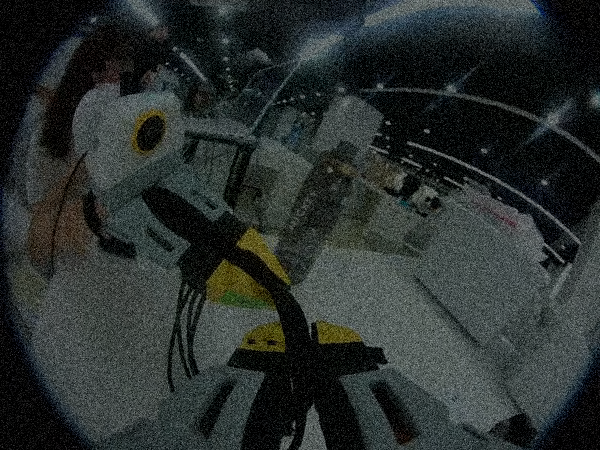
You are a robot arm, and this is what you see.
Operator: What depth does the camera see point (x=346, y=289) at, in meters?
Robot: approx. 0.393 metres
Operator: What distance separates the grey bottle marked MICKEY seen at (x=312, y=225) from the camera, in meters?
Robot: approx. 0.283 metres
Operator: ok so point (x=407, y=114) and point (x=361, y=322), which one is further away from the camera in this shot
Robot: point (x=407, y=114)
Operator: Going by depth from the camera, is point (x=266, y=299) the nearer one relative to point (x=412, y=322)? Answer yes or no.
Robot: yes
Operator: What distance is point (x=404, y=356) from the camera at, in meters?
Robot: approx. 0.260 metres
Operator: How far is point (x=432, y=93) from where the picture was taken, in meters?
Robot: approx. 2.223 metres
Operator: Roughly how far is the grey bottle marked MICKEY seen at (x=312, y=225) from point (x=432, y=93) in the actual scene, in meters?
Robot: approx. 3.538 metres
